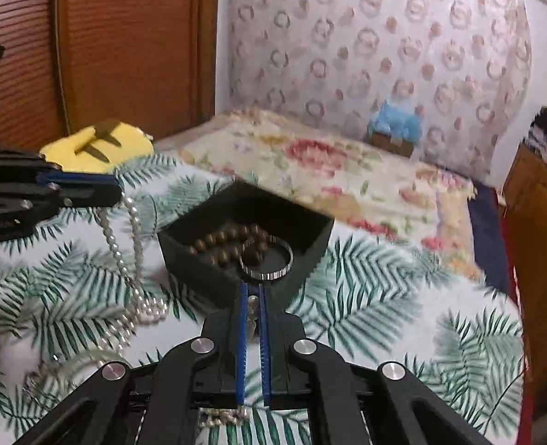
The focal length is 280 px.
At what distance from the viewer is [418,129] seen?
1723mm

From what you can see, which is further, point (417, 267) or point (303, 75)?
point (303, 75)

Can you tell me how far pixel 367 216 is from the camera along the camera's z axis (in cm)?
87.9

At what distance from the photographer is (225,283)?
8.89 inches

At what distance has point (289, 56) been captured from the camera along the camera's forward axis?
6.183 ft

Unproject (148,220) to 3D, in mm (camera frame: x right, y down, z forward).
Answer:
(-165, -3, 350)

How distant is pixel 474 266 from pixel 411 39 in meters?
1.586

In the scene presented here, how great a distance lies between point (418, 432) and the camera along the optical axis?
0.045m

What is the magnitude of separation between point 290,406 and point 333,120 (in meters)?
2.186

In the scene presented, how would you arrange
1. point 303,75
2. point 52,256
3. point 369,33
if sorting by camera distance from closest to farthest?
point 52,256, point 369,33, point 303,75

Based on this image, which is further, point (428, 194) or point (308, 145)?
point (308, 145)

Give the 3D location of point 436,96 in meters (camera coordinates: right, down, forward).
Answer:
(1.151, -0.865, 1.605)

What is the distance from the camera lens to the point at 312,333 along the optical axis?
245mm

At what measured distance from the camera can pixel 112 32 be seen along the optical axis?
2.380ft

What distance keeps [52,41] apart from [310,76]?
1755 millimetres

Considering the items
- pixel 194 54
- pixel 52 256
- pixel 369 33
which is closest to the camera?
pixel 52 256

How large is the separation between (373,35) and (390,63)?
0.231m

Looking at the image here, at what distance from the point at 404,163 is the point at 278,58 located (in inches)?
52.09

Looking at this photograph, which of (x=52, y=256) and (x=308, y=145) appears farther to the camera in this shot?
(x=308, y=145)

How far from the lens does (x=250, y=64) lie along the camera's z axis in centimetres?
203.5

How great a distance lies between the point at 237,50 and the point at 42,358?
2374 millimetres

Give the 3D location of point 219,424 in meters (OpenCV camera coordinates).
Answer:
(-0.038, 0.152, 0.171)

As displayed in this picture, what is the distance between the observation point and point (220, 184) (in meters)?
0.427
